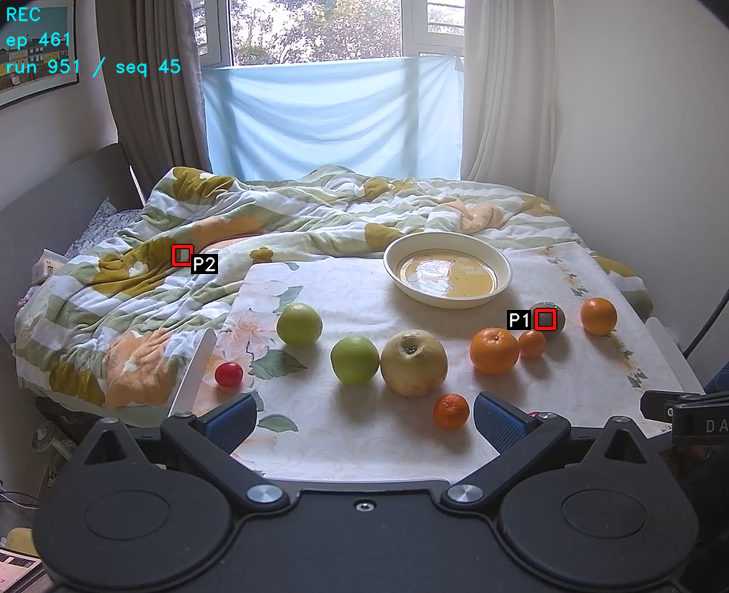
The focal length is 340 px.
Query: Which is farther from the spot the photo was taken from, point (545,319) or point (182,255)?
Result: point (182,255)
